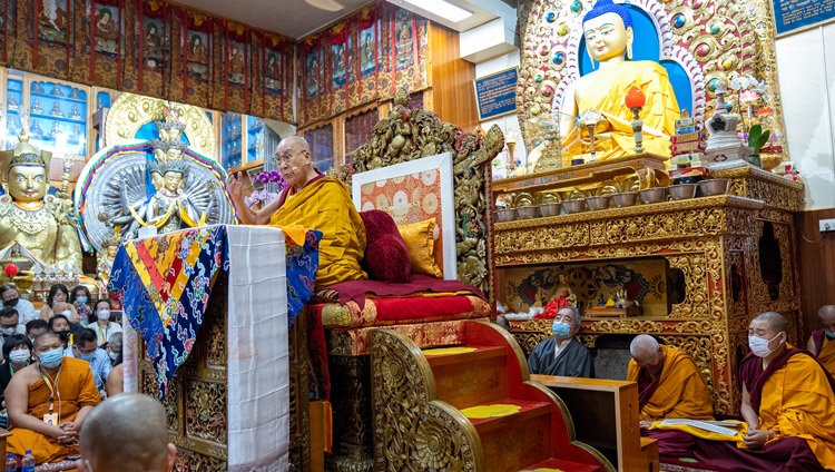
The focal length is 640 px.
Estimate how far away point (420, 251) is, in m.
4.090
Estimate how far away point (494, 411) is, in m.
3.033
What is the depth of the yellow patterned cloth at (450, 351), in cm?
328.1
